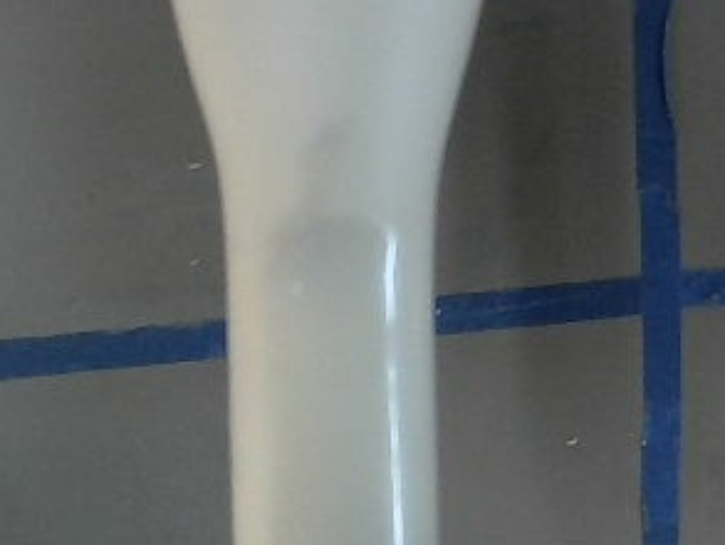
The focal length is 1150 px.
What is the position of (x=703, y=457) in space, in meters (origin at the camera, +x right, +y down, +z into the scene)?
(0.088, 0.048, 0.309)

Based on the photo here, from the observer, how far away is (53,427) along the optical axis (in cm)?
28.3

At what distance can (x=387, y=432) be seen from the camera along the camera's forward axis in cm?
12.8

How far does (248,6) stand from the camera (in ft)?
0.403

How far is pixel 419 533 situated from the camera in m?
0.131

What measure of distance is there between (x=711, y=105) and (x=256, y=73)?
19.5cm

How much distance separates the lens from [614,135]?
290mm

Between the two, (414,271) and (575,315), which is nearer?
(414,271)

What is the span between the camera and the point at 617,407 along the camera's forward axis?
0.303 m

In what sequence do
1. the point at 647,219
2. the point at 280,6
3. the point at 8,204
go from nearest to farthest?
the point at 280,6, the point at 8,204, the point at 647,219

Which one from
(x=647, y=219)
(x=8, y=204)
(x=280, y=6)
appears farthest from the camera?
(x=647, y=219)

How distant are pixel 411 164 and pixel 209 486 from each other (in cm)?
18.1

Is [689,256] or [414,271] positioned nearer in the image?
[414,271]

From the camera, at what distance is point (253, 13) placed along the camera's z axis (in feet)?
0.403

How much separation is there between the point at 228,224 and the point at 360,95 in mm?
21

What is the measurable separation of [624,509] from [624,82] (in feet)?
0.360

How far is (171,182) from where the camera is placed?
277 mm

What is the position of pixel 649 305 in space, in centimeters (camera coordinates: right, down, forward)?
(7.2, 0.9, 30.0)

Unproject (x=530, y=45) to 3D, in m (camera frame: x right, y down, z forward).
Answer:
(0.040, -0.054, 0.284)

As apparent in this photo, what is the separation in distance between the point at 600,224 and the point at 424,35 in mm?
175

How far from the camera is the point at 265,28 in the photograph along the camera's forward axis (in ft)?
0.403

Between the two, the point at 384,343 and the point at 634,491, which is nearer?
the point at 384,343

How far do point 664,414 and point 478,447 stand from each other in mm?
49
